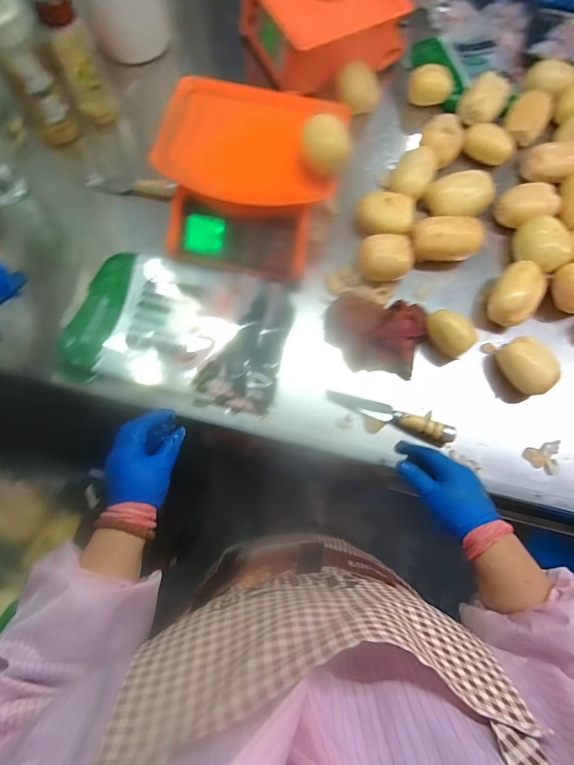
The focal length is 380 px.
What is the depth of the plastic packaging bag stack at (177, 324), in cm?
62.2
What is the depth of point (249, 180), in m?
0.555
